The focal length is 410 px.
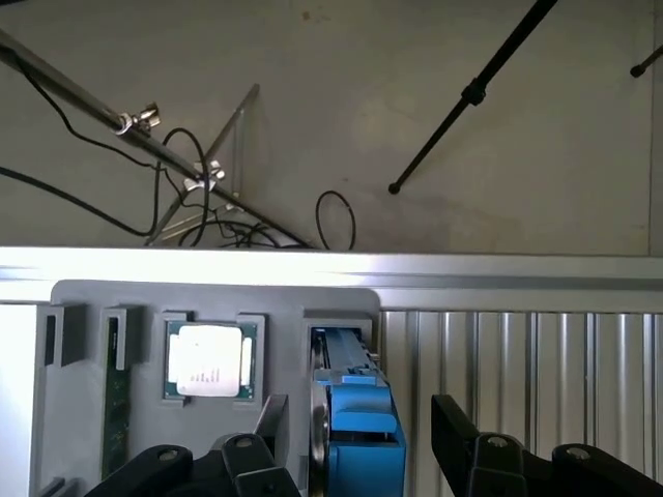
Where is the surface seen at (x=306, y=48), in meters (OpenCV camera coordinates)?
(-0.069, -0.575, 1.135)

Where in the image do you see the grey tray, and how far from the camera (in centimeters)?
[208,300], 25.9 centimeters

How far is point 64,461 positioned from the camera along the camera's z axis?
252 millimetres

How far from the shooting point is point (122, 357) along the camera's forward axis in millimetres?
234

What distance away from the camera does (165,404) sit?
0.823 feet

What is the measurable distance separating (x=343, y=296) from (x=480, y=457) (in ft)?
0.576

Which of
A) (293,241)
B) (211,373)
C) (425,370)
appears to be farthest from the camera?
(293,241)

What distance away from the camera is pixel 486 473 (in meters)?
0.082

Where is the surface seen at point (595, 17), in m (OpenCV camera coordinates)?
(0.768, -0.687, 1.172)

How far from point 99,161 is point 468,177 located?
3.345ft

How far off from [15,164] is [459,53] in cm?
127.4

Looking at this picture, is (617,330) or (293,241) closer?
(617,330)

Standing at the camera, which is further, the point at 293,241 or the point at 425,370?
the point at 293,241

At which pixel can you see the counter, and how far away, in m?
(518, 362), 0.270 m

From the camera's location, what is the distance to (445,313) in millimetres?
269

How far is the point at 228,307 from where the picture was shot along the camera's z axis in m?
0.259

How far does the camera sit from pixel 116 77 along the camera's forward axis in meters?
1.120

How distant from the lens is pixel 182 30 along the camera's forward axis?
3.709 ft

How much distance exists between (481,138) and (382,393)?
1.170m
